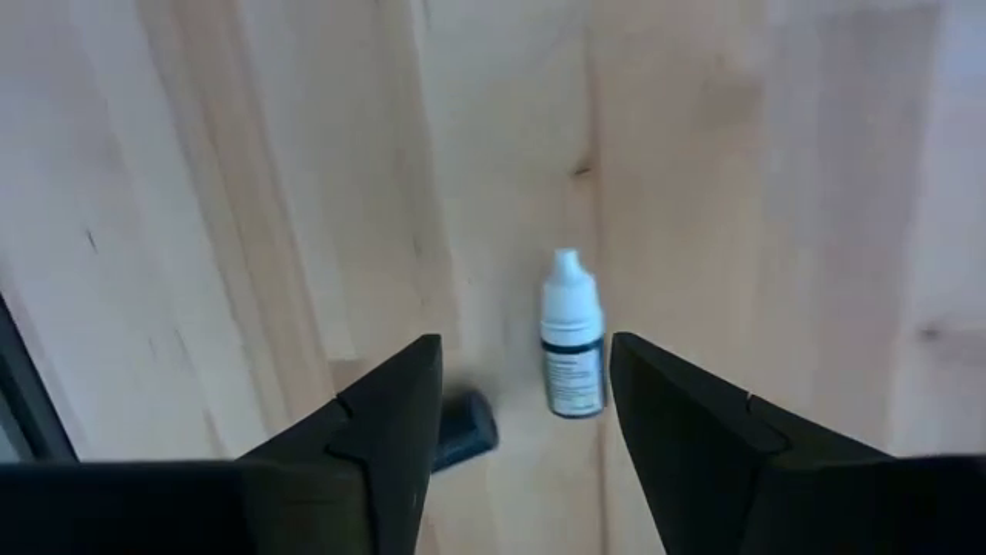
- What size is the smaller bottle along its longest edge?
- Roughly 4.9 cm.
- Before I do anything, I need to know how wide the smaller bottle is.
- Roughly 1.7 cm.
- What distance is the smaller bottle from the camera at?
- Roughly 13.7 cm.
